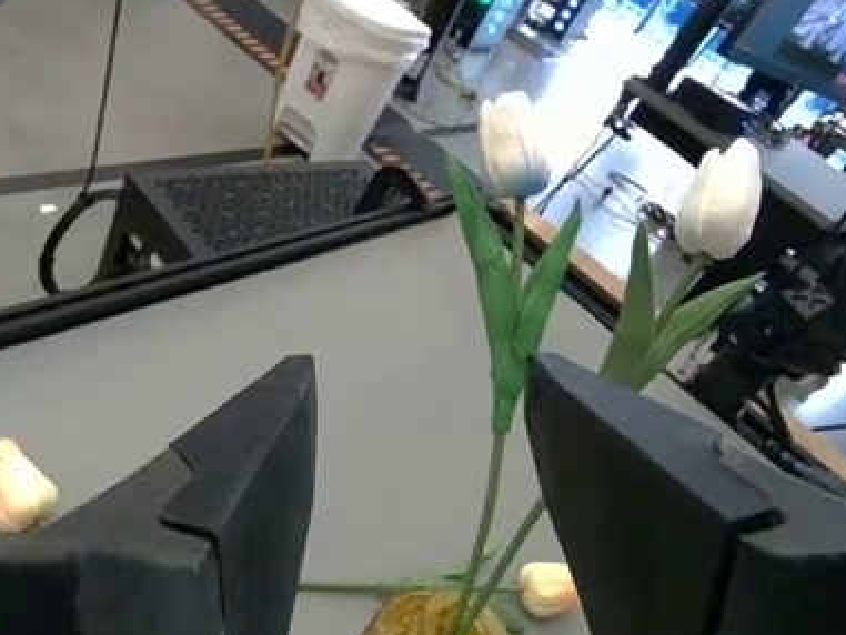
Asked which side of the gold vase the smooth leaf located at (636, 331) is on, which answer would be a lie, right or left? Left
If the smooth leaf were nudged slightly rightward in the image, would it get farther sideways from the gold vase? Yes
